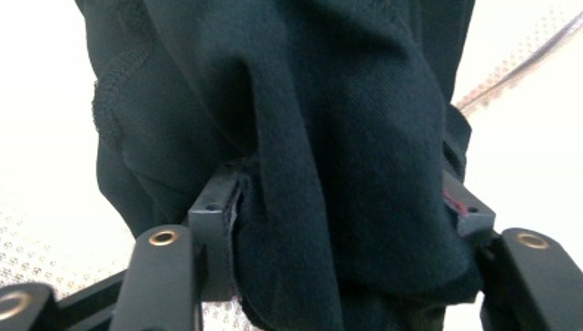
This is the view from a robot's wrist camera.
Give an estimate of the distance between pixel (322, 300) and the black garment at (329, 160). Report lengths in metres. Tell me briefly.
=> Straight line: 0.030 m.
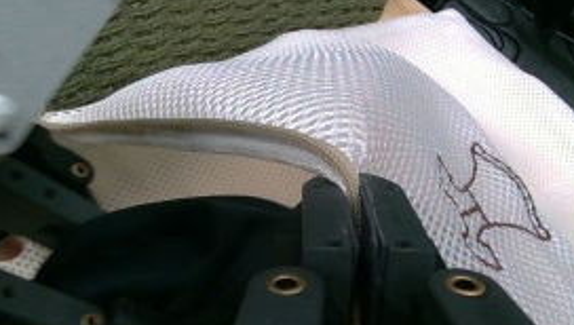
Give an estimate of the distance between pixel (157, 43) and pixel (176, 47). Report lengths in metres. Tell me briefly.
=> Straight line: 0.014 m.
